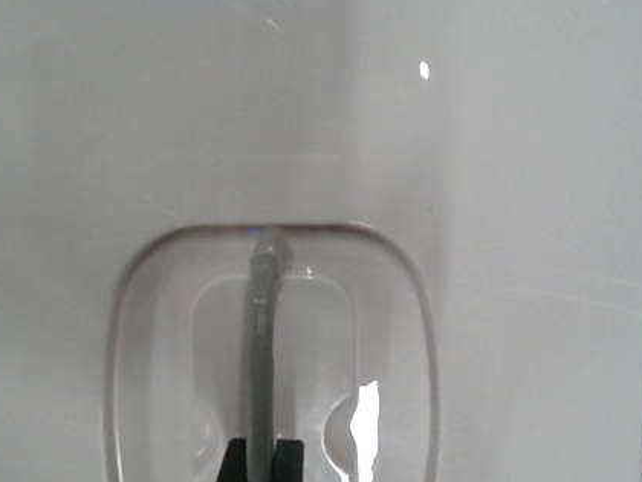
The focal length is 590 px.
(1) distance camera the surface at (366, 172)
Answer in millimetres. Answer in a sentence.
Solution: Relative to the camera, the surface at (366, 172) sits at a depth of 197 mm.
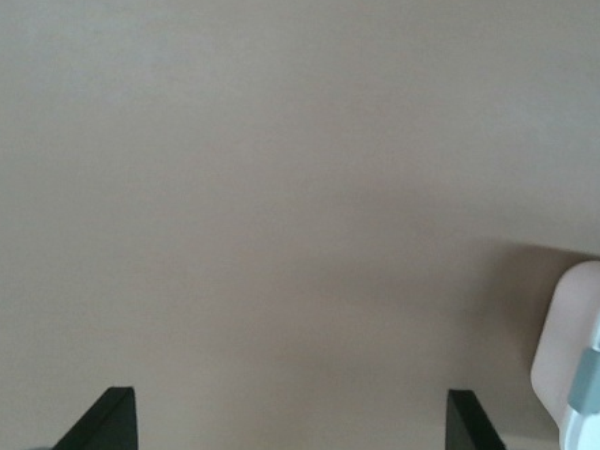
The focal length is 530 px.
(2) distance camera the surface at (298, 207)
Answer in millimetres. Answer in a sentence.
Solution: Relative to the camera, the surface at (298, 207) sits at a depth of 612 mm.
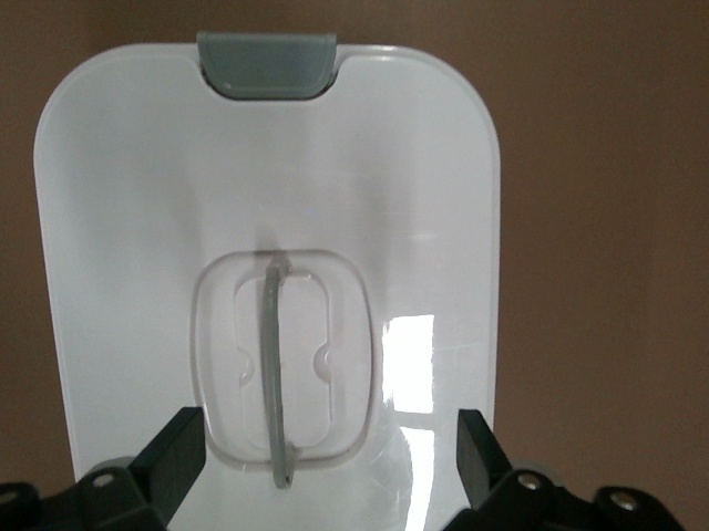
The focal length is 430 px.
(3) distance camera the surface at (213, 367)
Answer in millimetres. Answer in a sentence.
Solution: Relative to the camera, the surface at (213, 367) sits at a depth of 232 mm.
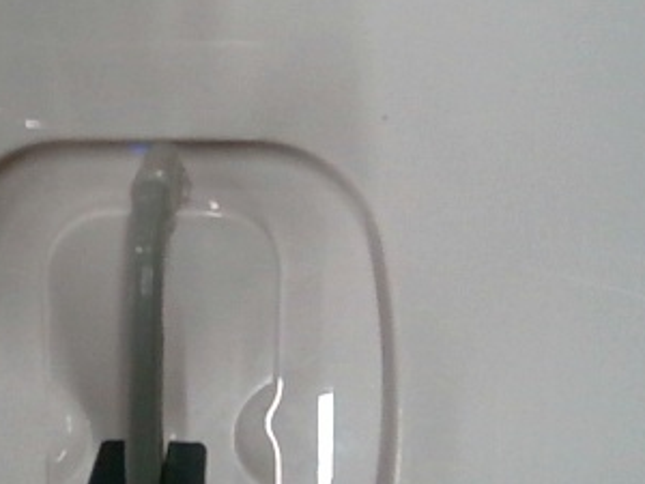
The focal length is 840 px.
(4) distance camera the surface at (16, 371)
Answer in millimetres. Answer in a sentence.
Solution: Relative to the camera, the surface at (16, 371) sits at a depth of 167 mm.
